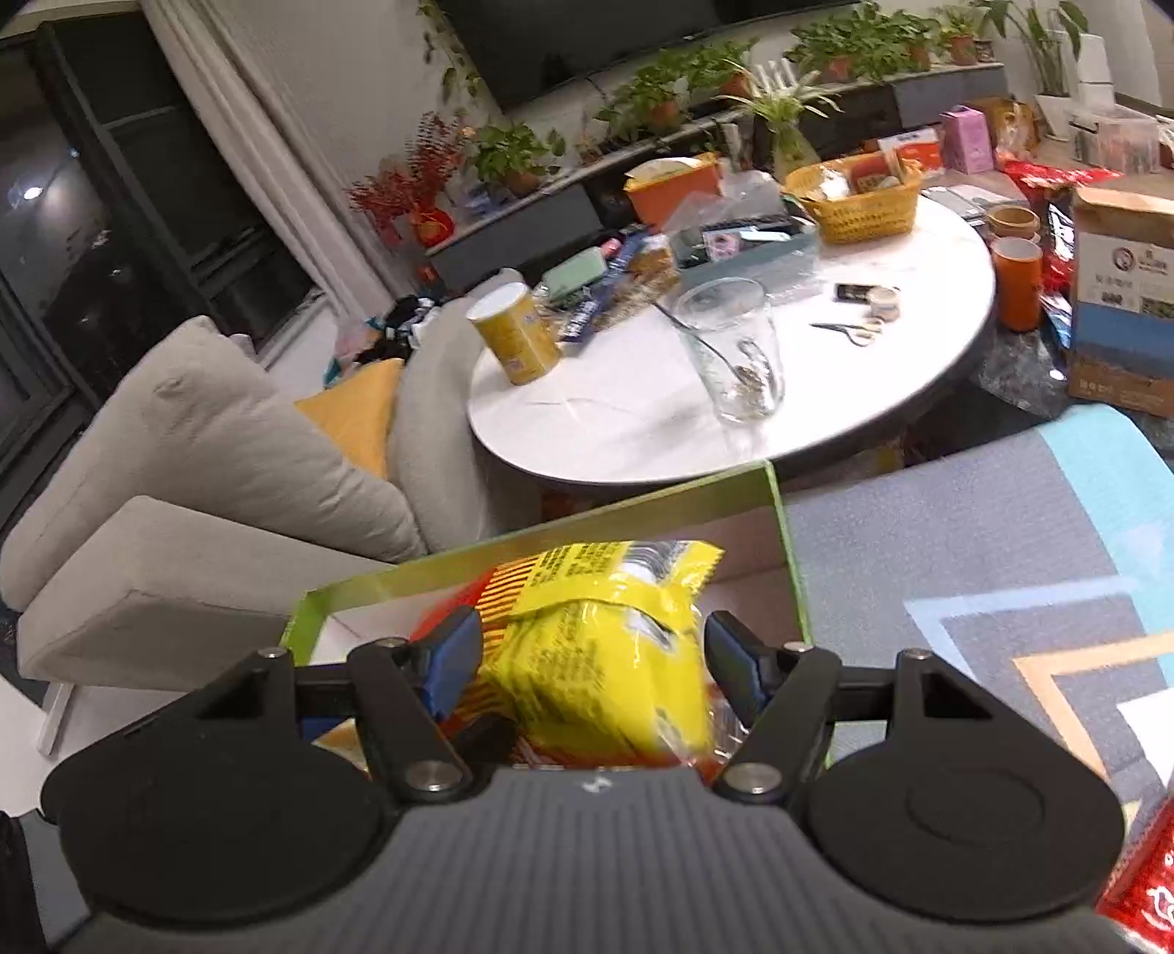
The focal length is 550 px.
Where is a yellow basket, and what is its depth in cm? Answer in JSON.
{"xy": [882, 213], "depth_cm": 56.4}
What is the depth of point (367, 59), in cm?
155.6
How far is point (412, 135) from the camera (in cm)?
179.9
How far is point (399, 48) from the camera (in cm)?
154.8
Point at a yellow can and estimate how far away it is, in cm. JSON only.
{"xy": [507, 319], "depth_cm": 66.6}
